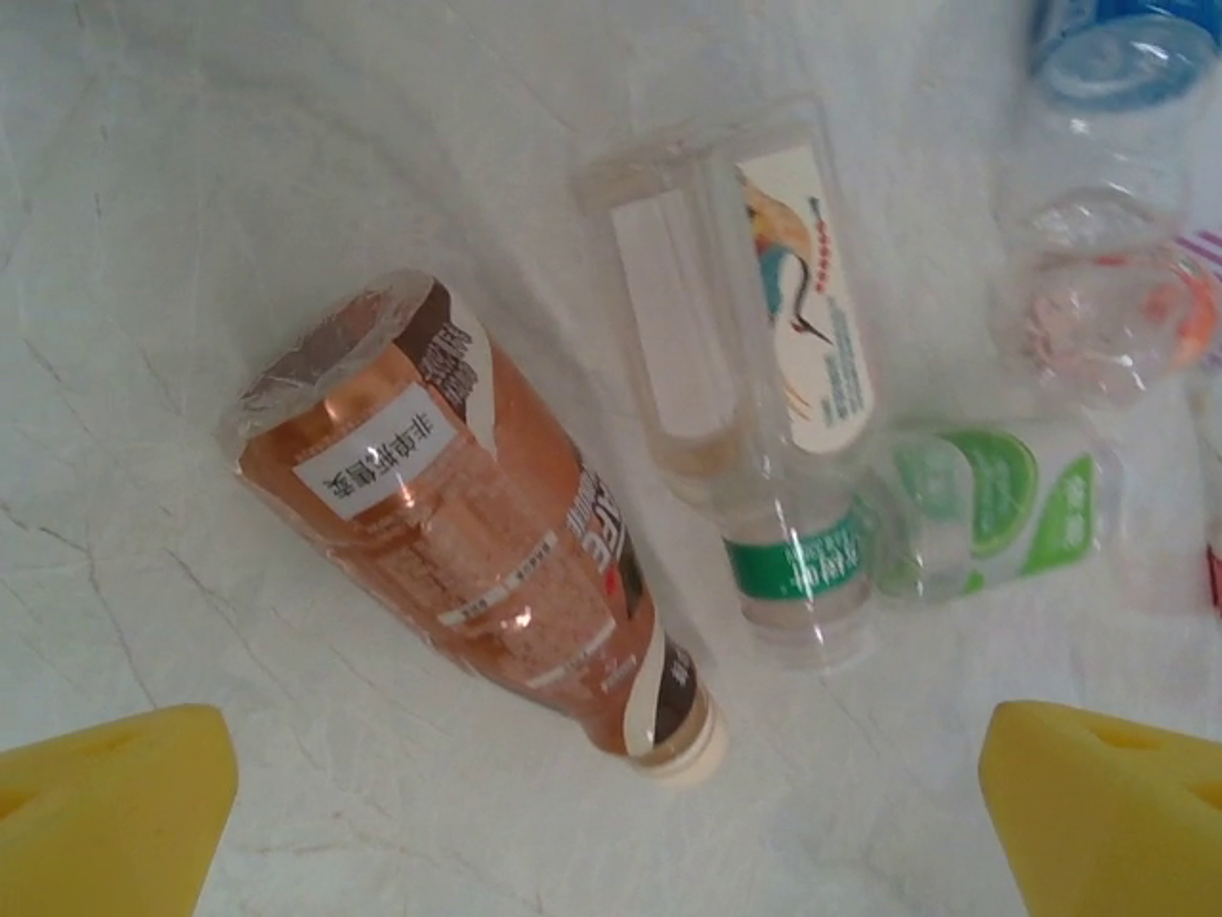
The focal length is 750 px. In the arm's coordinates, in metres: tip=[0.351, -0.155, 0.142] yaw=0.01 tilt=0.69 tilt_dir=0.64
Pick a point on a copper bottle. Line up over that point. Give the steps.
Copper bottle: at (480, 545)
Going straight down, the gripper lands at: (405, 611)
Gap right in the picture: about 0.011 m
Gap up in the picture: about 0.014 m
Picture right, in the arm's axes = (cos(yaw), sin(yaw)) = (cos(0.01), sin(0.01)) = (1.000, 0.010)
Picture up, in the arm's axes = (-sin(yaw), cos(yaw)) = (-0.010, 1.000)
Move = gap right * picture right + gap up * picture up = 0.011 * (1.000, 0.010) + 0.014 * (-0.010, 1.000) = (0.011, 0.014) m
Goal = tip + move = (0.351, -0.155) + (0.011, 0.014) = (0.362, -0.141) m
Distance to move = sqrt(0.011^2 + 0.014^2) = 0.018 m
Lined up to begin with (within 0.02 m)? 0.018 < 0.02, so yes
